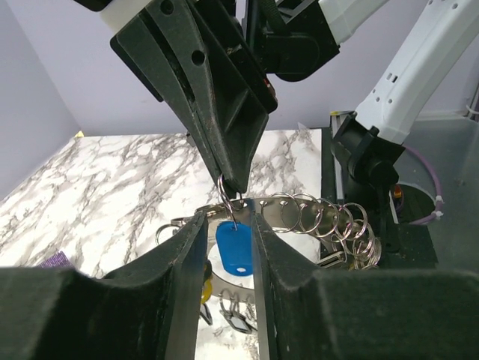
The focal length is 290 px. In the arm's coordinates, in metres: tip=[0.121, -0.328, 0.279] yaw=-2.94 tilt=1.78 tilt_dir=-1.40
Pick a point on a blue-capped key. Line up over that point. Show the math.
Blue-capped key: pixel (233, 250)
Spot straight below the gripper: (235, 244)
Offset right in the picture ~ -0.003 m
Offset up in the picture ~ 0.001 m
Picture right, in the arm's axes = (cos(yaw), sin(yaw)) = (cos(-2.94), sin(-2.94)) = (-0.980, -0.200)
Picture up, in the arm's axes = (-sin(yaw), cos(yaw)) = (0.200, -0.980)
Move = offset right * picture right + offset up * picture up = -0.003 * (-0.980, -0.200) + 0.001 * (0.200, -0.980) = (0.003, 0.000) m
Goal = tip + move = (0.121, -0.328) + (0.003, 0.000) = (0.124, -0.328) m
Distance to move = sqrt(0.003**2 + 0.000**2) = 0.003 m
Already lined up (within 0.02 m)? 0.003 < 0.02, so yes
